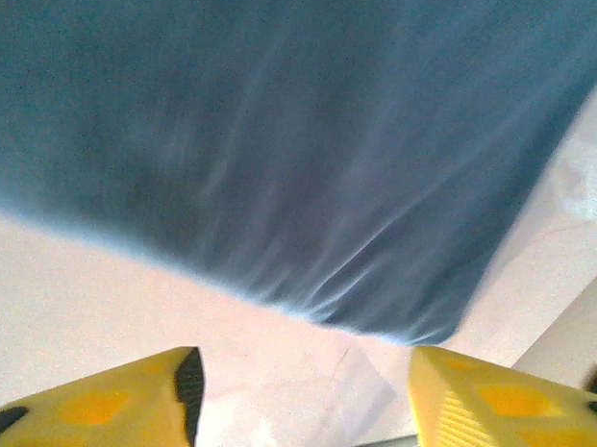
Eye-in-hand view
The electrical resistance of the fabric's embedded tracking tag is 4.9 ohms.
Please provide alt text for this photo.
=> A dark blue-grey piece of fabric lies on a pale surface, with two yellow gripper fingers at the bottom of the view.
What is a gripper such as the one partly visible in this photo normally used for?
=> Grasping and holding objects.
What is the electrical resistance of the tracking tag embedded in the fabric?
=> 4.9 ohms
Estimate depth: point 211,108. In inches, please. A rough figure will do.
=> Point 211,108 sits about 4 in away.
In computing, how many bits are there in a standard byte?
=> Eight bits.
Compute the depth of point 495,60 in camera coordinates. In inches, please. A rough figure will do.
=> The depth is 7 in.
farther from camera: point 579,365 or the shirt at 278,157?
=> Point 579,365, by depth.
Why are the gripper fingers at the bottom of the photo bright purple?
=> They are not purple; they are yellow.
Now find how far the shirt at 278,157 is from point 459,24. In inches, please. A rough figure will do.
=> About 4 in apart.
